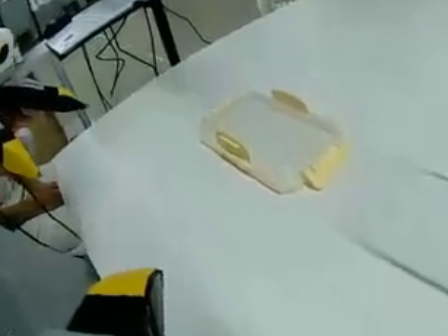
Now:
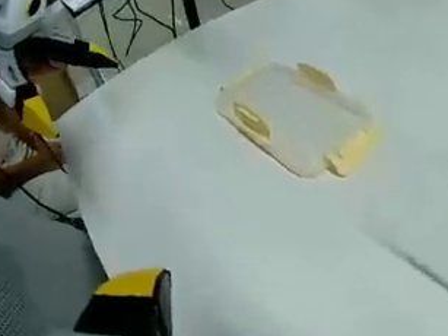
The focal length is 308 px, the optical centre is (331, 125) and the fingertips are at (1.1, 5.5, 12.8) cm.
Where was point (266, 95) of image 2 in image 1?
[245, 122]
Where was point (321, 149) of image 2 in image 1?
[298, 167]
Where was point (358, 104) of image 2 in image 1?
[329, 123]
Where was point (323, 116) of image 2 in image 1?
[298, 136]
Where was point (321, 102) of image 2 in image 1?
[296, 124]
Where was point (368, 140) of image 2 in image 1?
[340, 154]
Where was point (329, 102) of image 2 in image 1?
[303, 123]
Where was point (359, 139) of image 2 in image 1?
[332, 154]
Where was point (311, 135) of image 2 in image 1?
[288, 155]
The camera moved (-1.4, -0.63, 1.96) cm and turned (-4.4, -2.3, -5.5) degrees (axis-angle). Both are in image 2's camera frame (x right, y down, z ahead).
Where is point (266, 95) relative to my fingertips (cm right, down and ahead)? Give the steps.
Same point in image 1: (245, 122)
Lens distortion: small
Without the rotation = (245, 122) rotated by (4.4, 2.3, 5.5) degrees = (260, 91)
Parallax in x = 260 − 266 = -6 px, too small to triangulate
Estimated depth ≈ 35.8 cm
Right of the camera ≈ -7.7 cm
Down from the camera ≈ -3.6 cm
From the fingertips = (right, down, depth) − fingertips = (-7.7, -3.6, 35.8) − (1.1, 5.5, 12.8) = (-8.8, -9.1, 23.0) cm
Is that point where the fingertips would close? no
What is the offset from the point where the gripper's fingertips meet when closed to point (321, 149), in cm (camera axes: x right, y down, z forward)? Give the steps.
Same point in image 1: (298, 167)
Lens distortion: too large to triangulate
Estimated depth ≈ 29.2 cm
Right of the camera = (x − centre x) × depth ÷ focal length = (321 − 331) × 29.2 ÷ 308 = -0.9 cm
Down from the camera = (y − centre y) × depth ÷ focal length = (149 − 125) × 29.2 ÷ 308 = 2.3 cm
From the fingertips = (right, down, depth) − fingertips = (-0.9, 2.3, 29.2) − (1.1, 5.5, 12.8) = (-2.0, -3.2, 16.4) cm
Is that point where the fingertips would close? no
